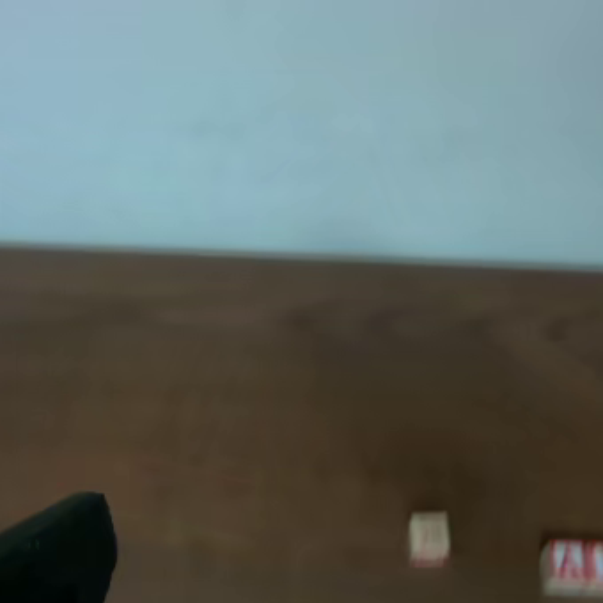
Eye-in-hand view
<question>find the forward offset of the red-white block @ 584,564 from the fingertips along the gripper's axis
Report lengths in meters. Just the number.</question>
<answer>0.261</answer>
